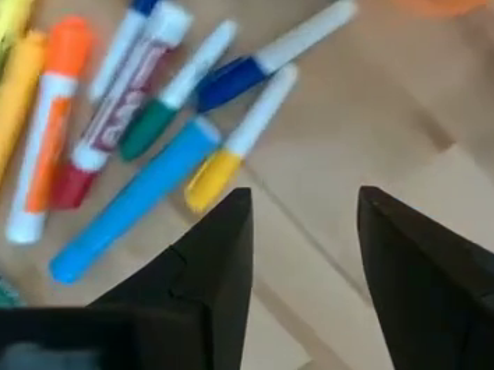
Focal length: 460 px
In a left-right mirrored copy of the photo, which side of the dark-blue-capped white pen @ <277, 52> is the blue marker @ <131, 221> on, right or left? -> right
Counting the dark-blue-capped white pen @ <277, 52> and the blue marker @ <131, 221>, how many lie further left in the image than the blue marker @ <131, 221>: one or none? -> none
